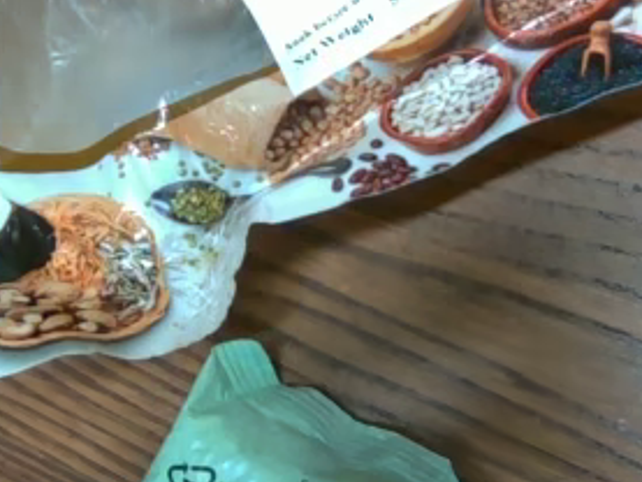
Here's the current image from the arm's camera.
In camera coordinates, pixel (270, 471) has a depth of 5.0 inches.
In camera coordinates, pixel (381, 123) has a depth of 4.8 inches.
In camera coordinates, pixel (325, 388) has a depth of 5.9 inches.
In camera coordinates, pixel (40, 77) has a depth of 5.2 inches.
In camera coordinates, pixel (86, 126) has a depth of 5.1 inches.
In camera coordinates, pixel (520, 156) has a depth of 5.8 inches.
